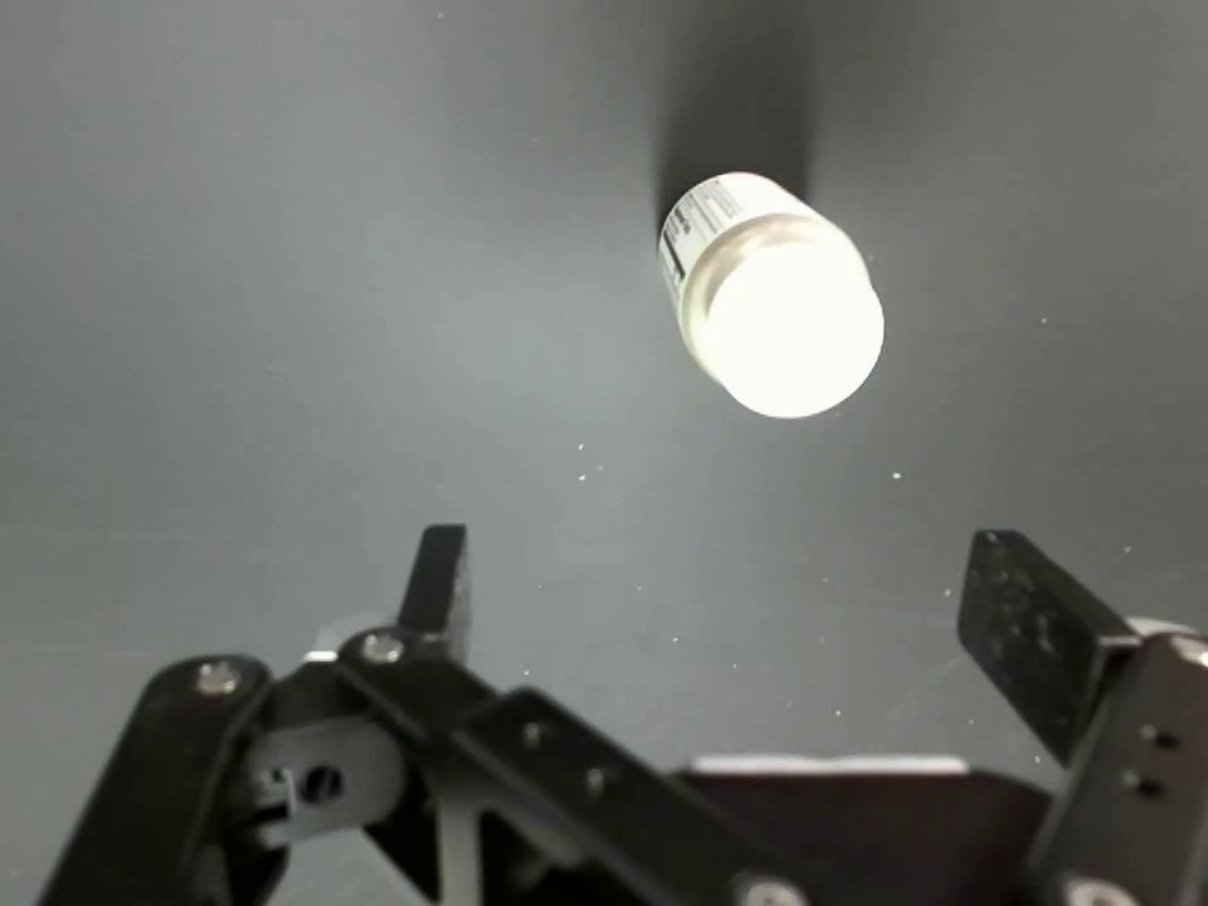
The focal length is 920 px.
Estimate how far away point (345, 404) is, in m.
0.35
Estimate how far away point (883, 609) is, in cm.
38.2
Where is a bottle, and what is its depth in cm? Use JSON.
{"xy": [777, 303], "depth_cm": 22.5}
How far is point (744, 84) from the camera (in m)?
0.30
